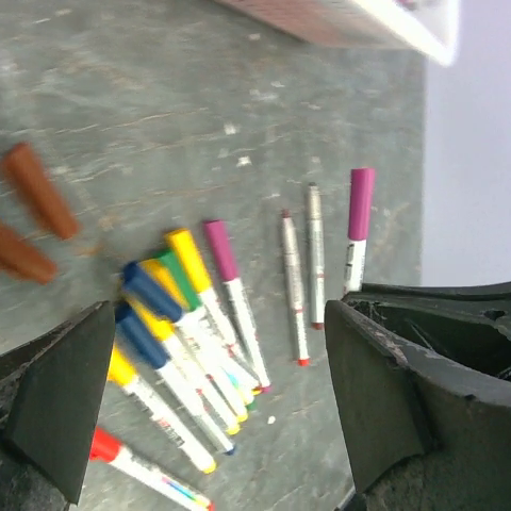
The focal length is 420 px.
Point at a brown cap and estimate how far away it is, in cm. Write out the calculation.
Position in the image: (21, 167)
Opposite edges: (9, 150), (71, 236)
Apparent size = √((71 - 9)² + (236 - 150)²) = 106 px
Actual size ≈ 4.1 cm
Distance = focal length · actual size / apparent size = 420 · 4.1 / 106 = 16.2 cm
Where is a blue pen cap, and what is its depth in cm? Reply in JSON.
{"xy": [137, 282], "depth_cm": 19.1}
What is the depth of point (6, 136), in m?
0.16
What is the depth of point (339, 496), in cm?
44.8
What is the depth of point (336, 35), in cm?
29.5
